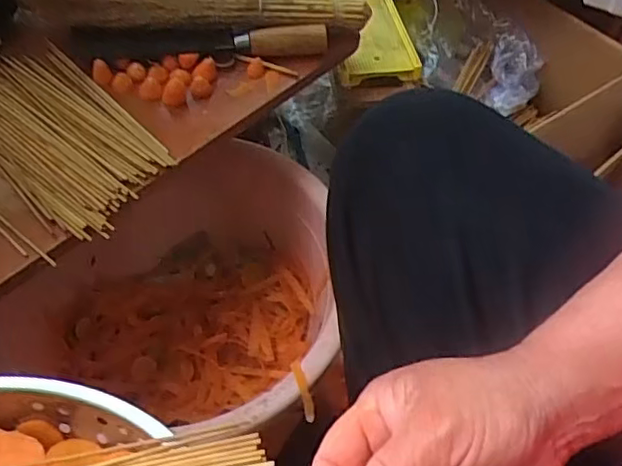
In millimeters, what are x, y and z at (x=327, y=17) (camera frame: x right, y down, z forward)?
(18, -233, 663)

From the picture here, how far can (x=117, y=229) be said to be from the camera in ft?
2.60

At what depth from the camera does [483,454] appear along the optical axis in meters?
0.26

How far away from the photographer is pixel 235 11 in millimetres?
648

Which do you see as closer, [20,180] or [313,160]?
[20,180]

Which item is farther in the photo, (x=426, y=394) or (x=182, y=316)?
(x=182, y=316)

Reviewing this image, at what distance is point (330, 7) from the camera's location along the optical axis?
661 mm

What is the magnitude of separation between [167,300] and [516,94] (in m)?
0.61

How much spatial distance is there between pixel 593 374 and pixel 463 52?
32.76 inches

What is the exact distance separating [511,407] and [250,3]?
0.52 m

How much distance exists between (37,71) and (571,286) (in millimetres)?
556

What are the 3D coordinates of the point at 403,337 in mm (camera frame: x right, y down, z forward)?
(59, 67, 390)

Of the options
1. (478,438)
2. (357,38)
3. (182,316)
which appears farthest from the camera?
(182,316)

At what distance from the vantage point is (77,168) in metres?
0.56

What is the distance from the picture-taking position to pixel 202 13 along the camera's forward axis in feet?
2.10

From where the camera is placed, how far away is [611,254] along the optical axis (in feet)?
1.09

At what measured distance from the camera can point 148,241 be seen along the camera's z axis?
0.82 meters

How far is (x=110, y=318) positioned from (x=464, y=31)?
694 millimetres

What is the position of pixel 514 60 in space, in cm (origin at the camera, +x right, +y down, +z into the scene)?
(31.3, -26.6, 94.4)

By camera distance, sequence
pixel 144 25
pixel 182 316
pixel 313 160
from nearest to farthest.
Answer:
pixel 144 25, pixel 182 316, pixel 313 160

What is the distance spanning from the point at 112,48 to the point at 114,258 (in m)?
0.29

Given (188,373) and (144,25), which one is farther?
(188,373)

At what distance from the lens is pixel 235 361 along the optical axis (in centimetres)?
72.4
